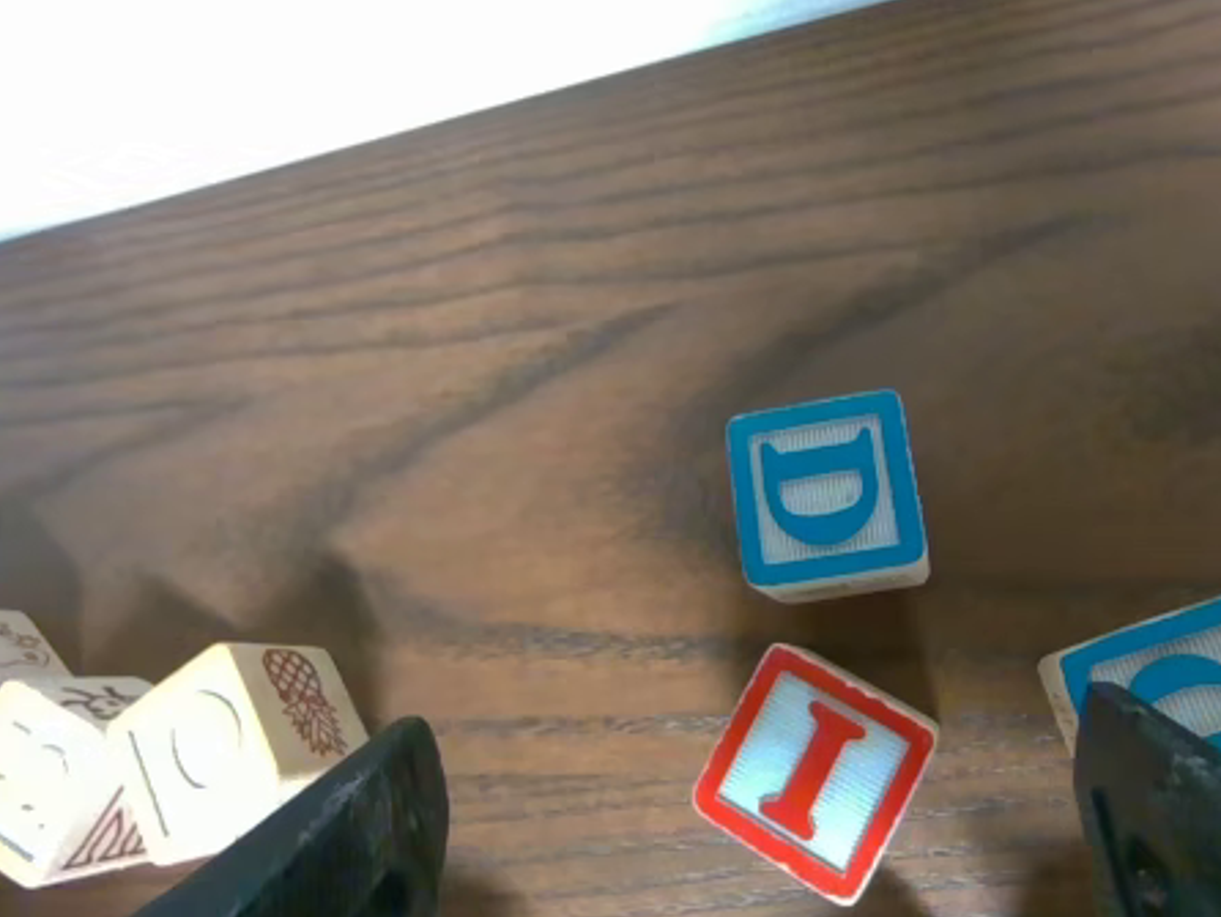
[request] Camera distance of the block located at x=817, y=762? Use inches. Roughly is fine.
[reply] 5 in
